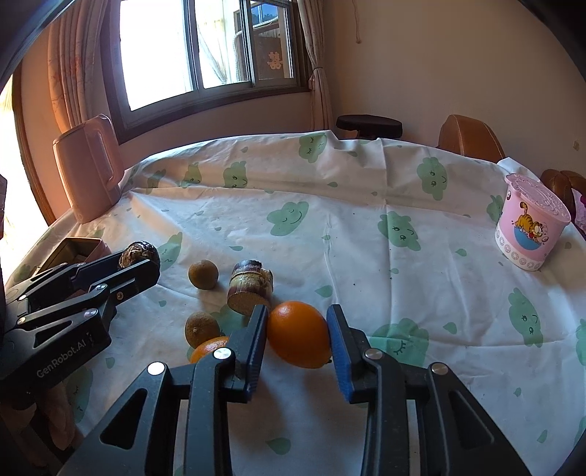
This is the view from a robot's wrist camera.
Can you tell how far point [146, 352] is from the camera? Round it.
Estimated at 0.13 m.
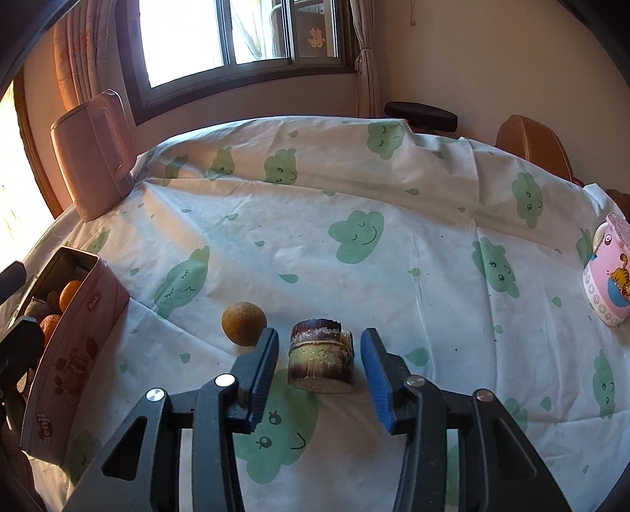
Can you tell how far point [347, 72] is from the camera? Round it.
Estimated at 1.49 m.
